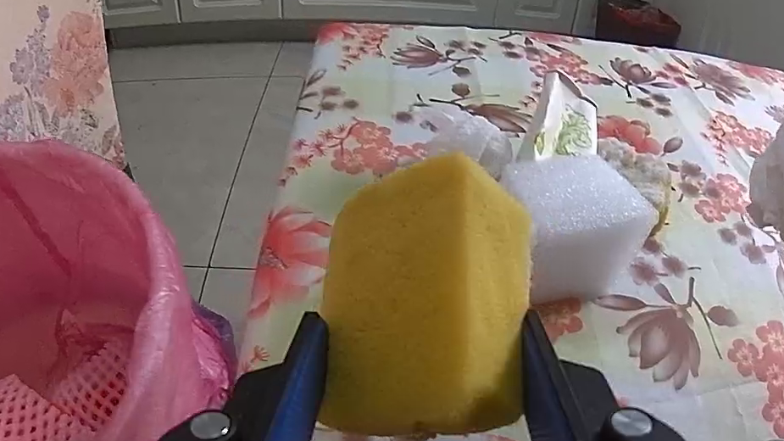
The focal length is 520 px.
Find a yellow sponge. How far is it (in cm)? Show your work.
Position in the image: (430, 249)
Edges: (323, 292), (527, 296)
Apparent size = sqrt((527 - 323)^2 + (296 - 292)^2) = 204 px
Actual size: about 4.9 cm
Depth = focal length * actual size / apparent size = 520 * 4.9 / 204 = 12.5 cm
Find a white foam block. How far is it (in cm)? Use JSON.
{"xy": [591, 219], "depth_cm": 24.2}
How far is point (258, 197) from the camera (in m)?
1.195
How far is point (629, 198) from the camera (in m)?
0.254
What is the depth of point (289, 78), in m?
1.588
